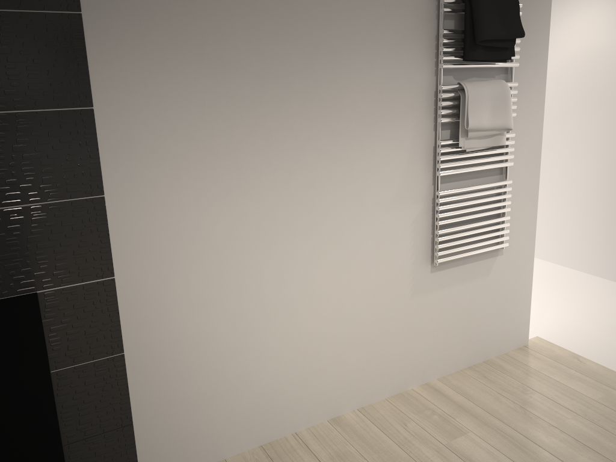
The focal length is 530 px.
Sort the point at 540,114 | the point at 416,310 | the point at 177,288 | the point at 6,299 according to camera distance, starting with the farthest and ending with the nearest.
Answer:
the point at 540,114
the point at 416,310
the point at 177,288
the point at 6,299

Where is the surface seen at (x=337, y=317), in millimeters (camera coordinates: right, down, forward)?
(125, 446, 2290)

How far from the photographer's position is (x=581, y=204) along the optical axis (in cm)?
400

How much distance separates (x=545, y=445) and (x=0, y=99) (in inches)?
91.7

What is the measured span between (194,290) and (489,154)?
5.02ft

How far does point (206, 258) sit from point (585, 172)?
3169 mm

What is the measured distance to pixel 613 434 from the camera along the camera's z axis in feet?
7.27

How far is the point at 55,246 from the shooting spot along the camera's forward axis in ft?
5.52

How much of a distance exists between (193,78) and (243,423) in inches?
53.6

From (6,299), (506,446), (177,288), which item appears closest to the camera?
(6,299)

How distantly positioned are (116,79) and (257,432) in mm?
1476

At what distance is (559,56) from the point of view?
3.98 m

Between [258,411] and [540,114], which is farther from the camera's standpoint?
[540,114]

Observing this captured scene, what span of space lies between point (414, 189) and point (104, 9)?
55.8 inches

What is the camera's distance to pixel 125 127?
1722 millimetres

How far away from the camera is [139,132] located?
1745 mm

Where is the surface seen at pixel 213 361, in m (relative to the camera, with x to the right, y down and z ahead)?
(-0.36, 0.57, 2.04)

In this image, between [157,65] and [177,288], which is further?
[177,288]

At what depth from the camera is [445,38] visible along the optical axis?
2.24 metres

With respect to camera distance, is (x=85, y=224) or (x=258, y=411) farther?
(x=258, y=411)

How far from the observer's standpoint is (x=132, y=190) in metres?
1.77

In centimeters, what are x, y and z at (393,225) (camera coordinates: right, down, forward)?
(37, 5, 234)

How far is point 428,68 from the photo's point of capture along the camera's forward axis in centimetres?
228
